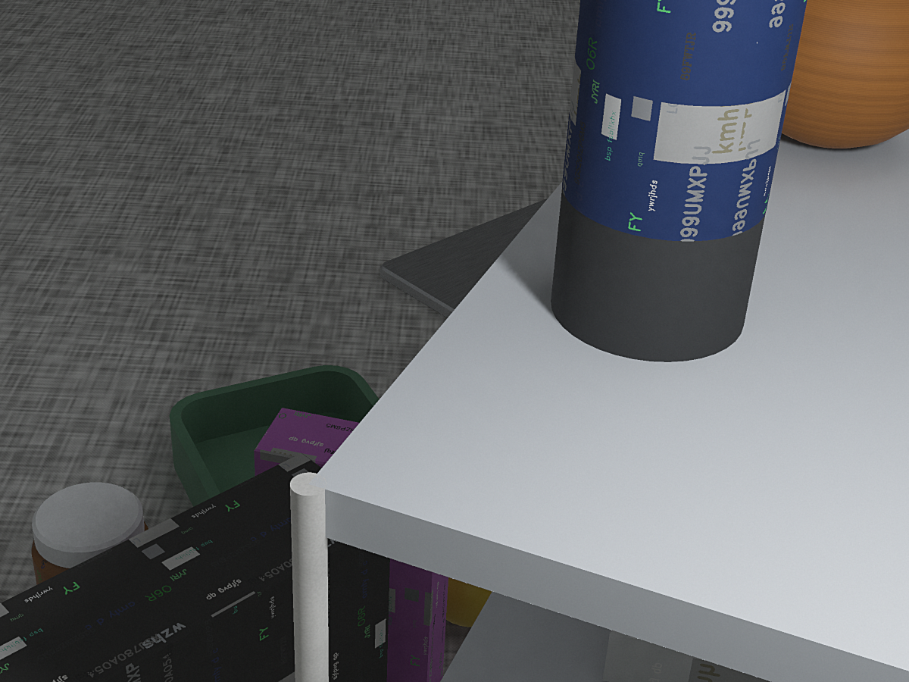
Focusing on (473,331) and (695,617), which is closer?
(695,617)

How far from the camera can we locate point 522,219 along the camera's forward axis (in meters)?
1.21

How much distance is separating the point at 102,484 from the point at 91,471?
7.37 inches

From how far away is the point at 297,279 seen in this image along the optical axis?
43.91 inches

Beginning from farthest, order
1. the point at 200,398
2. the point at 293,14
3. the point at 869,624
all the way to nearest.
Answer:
the point at 293,14 > the point at 200,398 > the point at 869,624

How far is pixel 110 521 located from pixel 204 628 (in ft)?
0.70

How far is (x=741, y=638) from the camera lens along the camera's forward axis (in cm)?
29.7

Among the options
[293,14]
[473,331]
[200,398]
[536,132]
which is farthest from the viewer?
[293,14]

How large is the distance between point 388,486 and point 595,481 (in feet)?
0.17

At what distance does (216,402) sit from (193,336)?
0.473 ft

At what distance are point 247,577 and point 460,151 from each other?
2.951 feet

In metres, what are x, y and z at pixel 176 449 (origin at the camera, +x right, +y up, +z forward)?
(-0.186, -0.073, 0.872)

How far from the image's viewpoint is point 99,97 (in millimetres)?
1432

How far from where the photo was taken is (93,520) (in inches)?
26.82

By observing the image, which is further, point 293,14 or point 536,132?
point 293,14

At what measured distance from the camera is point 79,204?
3.983ft

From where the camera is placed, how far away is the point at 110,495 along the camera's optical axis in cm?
69.8

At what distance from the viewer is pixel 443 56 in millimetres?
1589

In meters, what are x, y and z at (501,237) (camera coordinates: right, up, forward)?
(0.042, 0.093, 1.172)

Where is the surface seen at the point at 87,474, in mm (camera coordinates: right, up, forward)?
(-248, -90, 882)

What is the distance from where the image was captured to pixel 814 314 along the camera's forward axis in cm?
40.9

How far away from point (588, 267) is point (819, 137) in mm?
168
